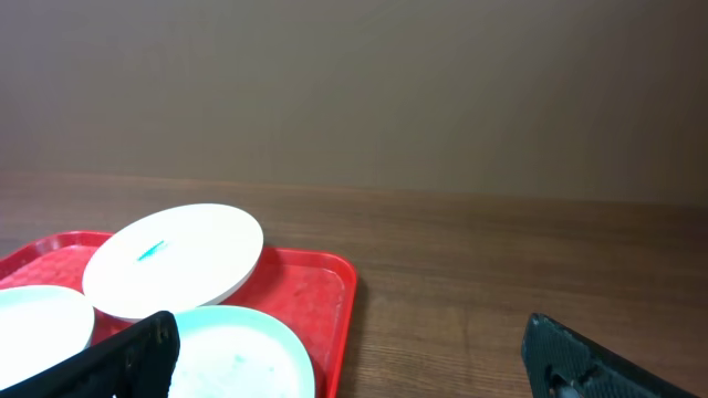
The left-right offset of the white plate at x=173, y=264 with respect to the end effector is 20.6 centimeters to the left.
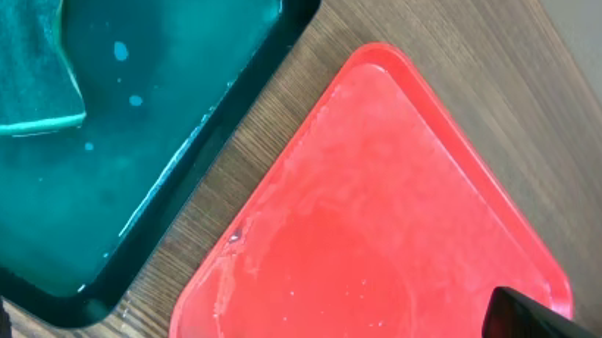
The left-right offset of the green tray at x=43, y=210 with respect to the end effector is 11.4 centimeters to the left.
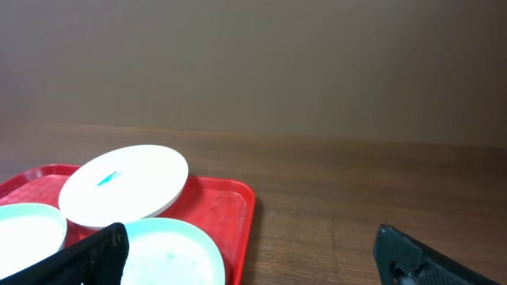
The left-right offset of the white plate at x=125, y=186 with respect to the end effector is 20.5 centimeters to the left.
